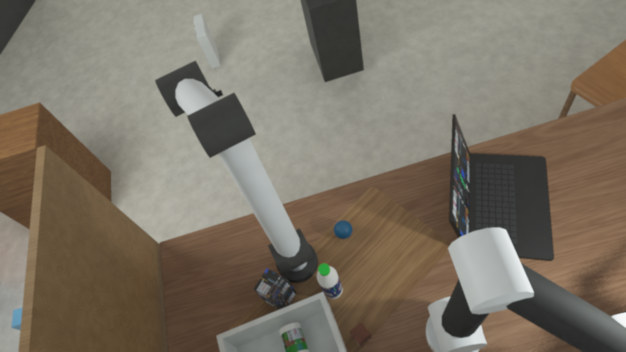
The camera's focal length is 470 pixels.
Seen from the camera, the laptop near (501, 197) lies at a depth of 5 feet.
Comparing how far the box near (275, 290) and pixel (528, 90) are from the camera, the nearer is the box near (275, 290).
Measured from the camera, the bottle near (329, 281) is 4 feet away.
